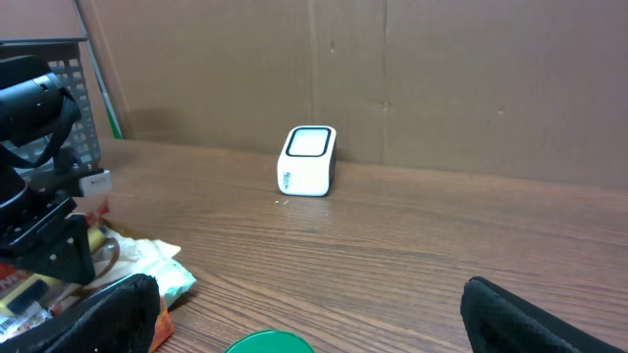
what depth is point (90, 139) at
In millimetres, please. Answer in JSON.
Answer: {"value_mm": 655}
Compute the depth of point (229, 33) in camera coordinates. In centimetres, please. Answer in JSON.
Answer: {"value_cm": 68.5}
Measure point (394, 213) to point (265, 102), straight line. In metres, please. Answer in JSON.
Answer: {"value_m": 0.397}
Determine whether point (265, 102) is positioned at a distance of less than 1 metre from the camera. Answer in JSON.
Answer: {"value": true}
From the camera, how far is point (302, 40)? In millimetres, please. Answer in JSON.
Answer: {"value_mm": 615}
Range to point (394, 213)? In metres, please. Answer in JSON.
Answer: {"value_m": 0.476}
